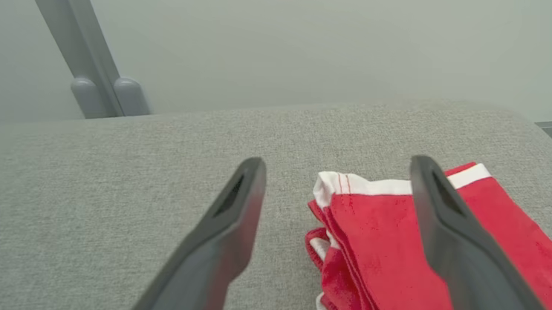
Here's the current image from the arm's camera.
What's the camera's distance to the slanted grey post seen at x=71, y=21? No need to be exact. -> 57 cm.
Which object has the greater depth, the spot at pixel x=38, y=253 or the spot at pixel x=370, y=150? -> The spot at pixel x=370, y=150.
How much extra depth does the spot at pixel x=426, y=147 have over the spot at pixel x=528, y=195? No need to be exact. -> 4 cm.
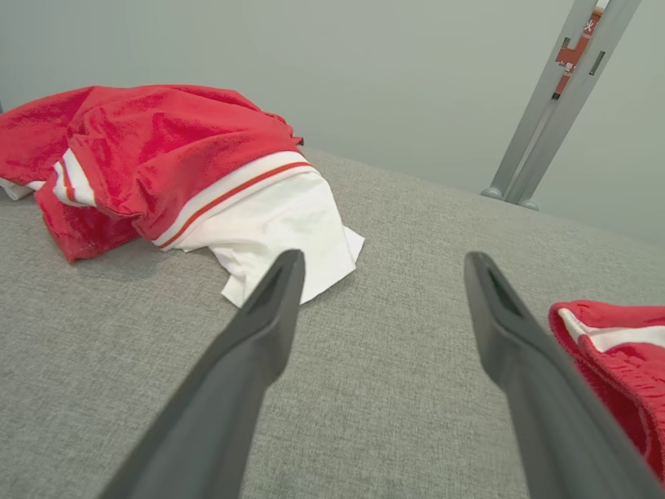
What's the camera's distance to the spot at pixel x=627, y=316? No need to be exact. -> 23 cm.
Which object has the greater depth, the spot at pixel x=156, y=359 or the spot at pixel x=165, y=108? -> The spot at pixel x=165, y=108.
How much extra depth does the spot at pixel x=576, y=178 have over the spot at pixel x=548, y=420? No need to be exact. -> 59 cm.
